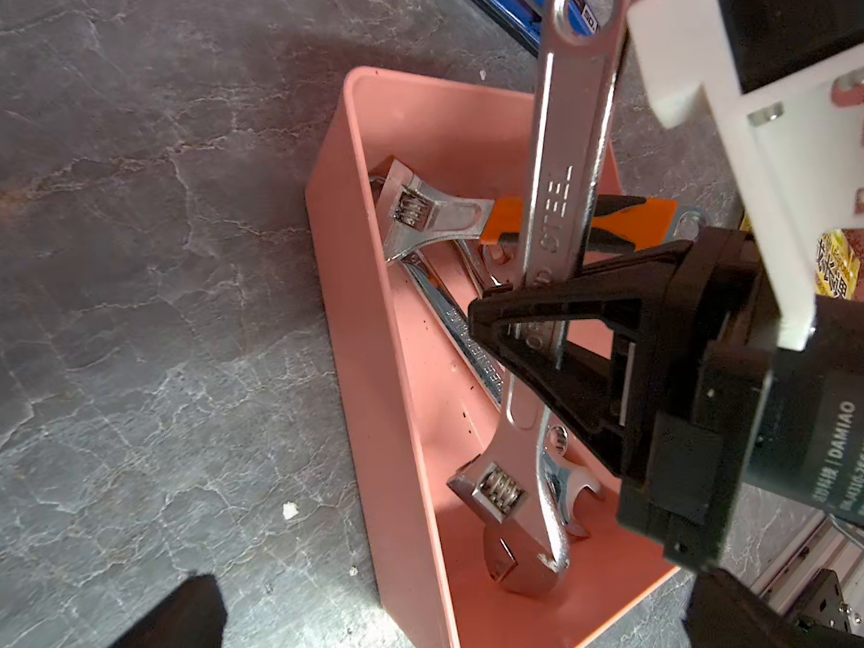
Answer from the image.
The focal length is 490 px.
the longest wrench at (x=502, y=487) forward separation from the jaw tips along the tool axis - 104 millimetres
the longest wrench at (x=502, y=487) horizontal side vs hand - right
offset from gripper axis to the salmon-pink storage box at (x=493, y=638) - right by 16 millimetres, down by 123 millimetres
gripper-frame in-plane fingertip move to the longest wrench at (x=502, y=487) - right by 21 millimetres, down by 77 millimetres
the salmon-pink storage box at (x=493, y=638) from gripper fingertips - 141 millimetres
